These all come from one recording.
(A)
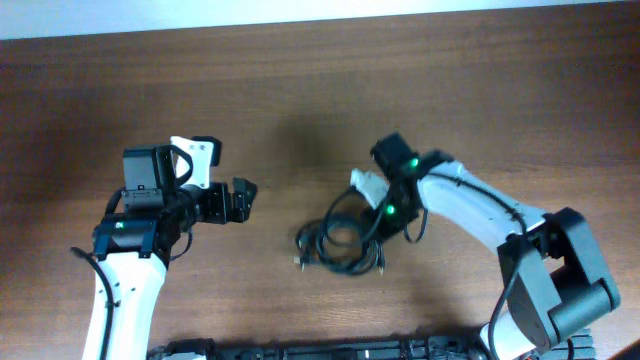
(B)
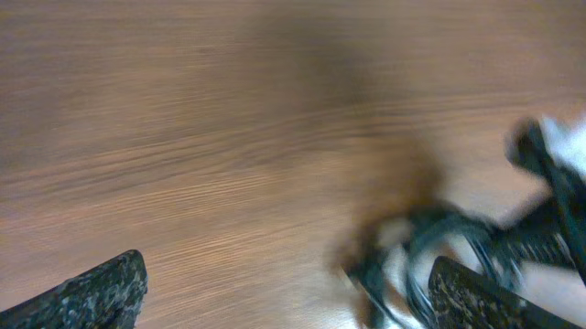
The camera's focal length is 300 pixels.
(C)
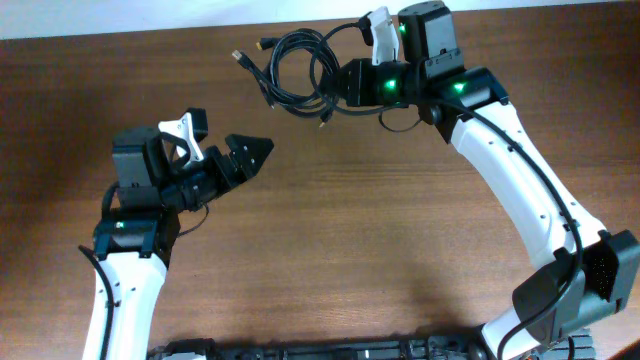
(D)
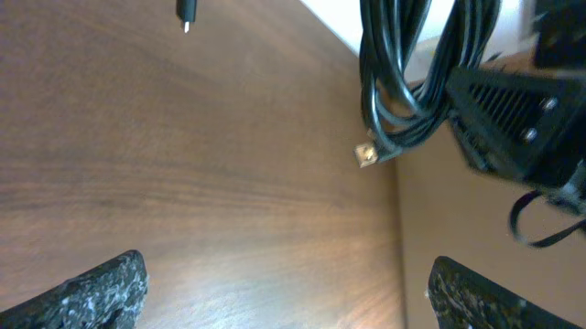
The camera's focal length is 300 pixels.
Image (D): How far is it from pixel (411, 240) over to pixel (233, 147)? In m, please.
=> Approximately 0.749 meters
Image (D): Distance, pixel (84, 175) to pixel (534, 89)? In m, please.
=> Approximately 0.345 meters
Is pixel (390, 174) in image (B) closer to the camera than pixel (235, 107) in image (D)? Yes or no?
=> Yes
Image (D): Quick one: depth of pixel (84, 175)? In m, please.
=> Approximately 0.259 meters
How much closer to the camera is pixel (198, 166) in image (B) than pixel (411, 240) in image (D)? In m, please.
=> 0.685 meters
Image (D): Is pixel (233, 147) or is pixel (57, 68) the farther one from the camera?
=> Pixel (233, 147)
